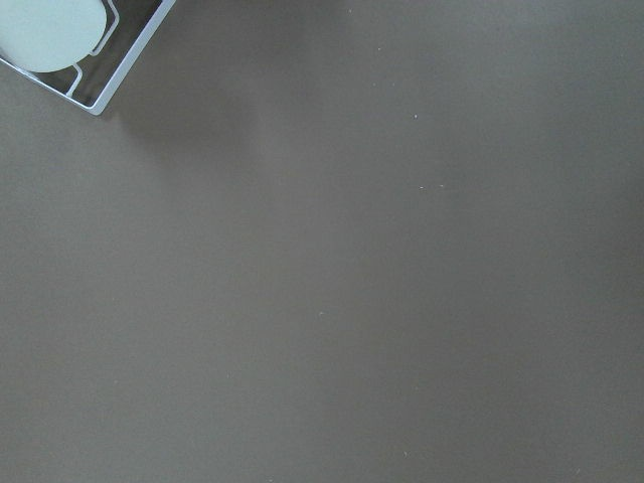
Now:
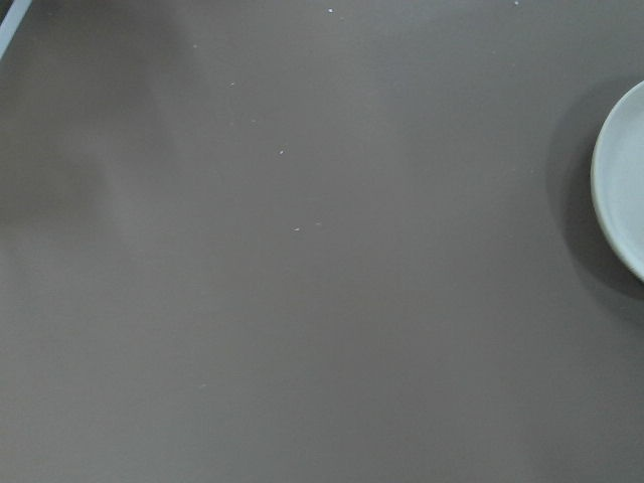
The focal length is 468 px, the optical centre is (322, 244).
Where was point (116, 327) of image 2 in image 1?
[247, 250]
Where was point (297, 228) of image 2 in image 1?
[421, 187]
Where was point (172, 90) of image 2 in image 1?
[324, 46]
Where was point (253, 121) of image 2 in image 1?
[393, 84]
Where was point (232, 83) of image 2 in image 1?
[380, 47]
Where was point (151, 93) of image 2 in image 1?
[305, 46]
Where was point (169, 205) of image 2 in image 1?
[308, 149]
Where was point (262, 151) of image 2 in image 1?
[398, 112]
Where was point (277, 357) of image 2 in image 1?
[387, 301]
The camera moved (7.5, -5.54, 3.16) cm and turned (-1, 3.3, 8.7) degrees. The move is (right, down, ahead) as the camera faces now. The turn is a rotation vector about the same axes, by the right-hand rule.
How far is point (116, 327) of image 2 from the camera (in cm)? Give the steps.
Match in image 1: (247, 250)
Lens distortion: small
Without the rotation = (247, 250) rotated by (1, -3.3, -8.7) degrees = (220, 255)
Parallax in x = 220 - 116 = 104 px
Pixels from centre = 220 - 322 = -102 px
Depth = (focal length × move right - pixels from centre × move ahead) / parallax = (468 × 7.5 - (-102) × 3.16) / 104 = (3510 - (-322.32)) / 104 = 3832.32 / 104 = 36.8 cm
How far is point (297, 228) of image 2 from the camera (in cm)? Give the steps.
Match in image 1: (421, 187)
Lens distortion: small
Without the rotation = (421, 187) rotated by (1, -3.3, -8.7) degrees = (383, 167)
Parallax in x = 383 - 297 = 86 px
Pixels from centre = 383 - 322 = 61 px
Depth = (focal length × move right - pixels from centre × move ahead) / parallax = (468 × 7.5 - 61 × 3.16) / 86 = (3510 - 192.76) / 86 = 3317.24 / 86 = 38.6 cm
